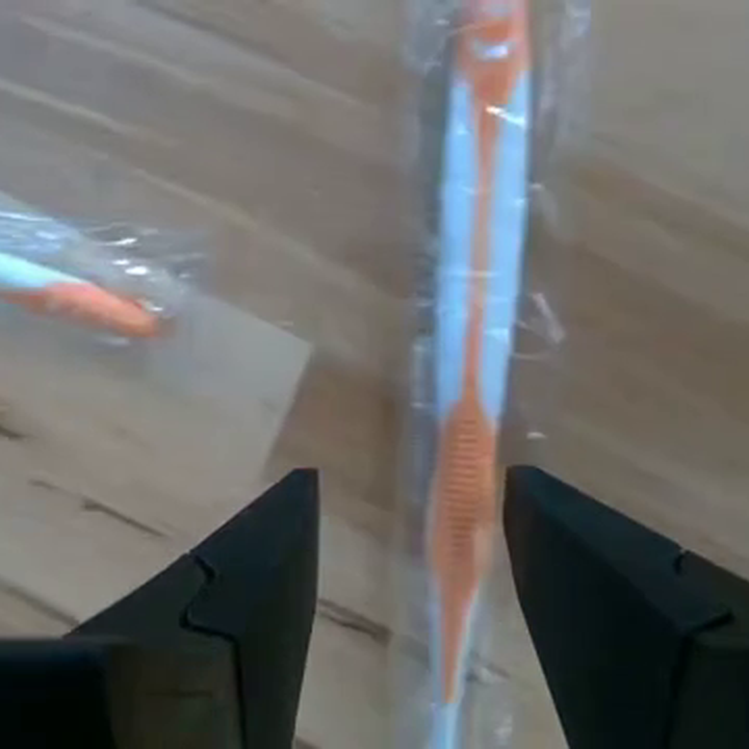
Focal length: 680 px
1. State the lateral offset of the wrapped orange toothbrush near (x=467, y=396) with respect to the gripper tips. Give it in m. Count right as positive.
0.009
2. How much more forward travel do the fingers need to be level with the wrapped orange toothbrush near (x=467, y=396) (m)?
0.017
3. For the wrapped orange toothbrush near (x=467, y=396), give the up-or-down offset from the gripper's boresight in the wrist image. Give it in m. Positive means up.
0.009
